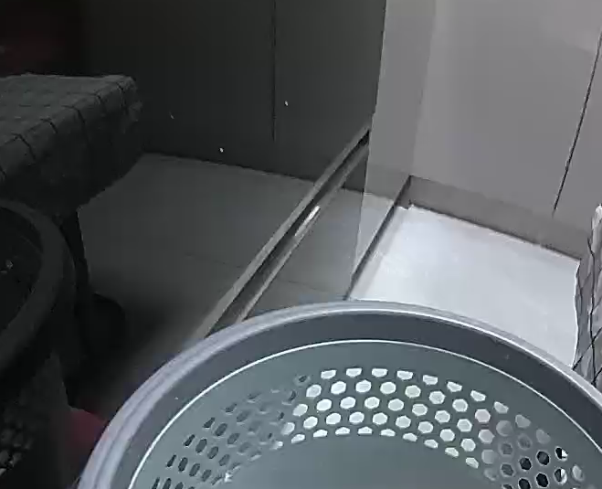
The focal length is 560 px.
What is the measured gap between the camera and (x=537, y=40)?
1049 mm

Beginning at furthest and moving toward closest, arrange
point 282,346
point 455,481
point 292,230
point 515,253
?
point 515,253
point 292,230
point 455,481
point 282,346

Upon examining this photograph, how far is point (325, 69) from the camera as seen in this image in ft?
1.664

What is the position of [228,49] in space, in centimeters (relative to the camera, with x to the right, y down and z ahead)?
(-4.1, -12.1, 32.7)

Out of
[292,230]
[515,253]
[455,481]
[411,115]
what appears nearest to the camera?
[455,481]

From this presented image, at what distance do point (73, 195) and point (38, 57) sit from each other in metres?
0.069

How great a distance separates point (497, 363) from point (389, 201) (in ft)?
2.818

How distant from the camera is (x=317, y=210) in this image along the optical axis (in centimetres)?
59.7

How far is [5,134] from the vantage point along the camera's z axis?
0.186 metres

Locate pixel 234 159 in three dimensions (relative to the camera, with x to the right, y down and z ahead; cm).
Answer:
(-4.4, -5.8, 37.5)

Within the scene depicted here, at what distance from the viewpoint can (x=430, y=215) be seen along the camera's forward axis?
4.376ft

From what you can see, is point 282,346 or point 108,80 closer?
point 108,80

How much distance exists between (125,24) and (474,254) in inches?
43.07

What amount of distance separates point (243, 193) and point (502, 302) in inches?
32.71

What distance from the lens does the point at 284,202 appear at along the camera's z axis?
493mm

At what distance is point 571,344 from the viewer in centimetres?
99.9

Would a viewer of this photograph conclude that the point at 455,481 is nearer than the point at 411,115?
Yes

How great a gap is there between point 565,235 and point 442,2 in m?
0.591

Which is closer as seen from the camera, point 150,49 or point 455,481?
point 150,49

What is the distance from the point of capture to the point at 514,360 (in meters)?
0.275

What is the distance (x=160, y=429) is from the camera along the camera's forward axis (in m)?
0.225

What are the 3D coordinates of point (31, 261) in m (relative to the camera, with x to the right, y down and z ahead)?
(-0.116, 0.003, 0.225)

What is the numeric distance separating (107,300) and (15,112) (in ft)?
0.410
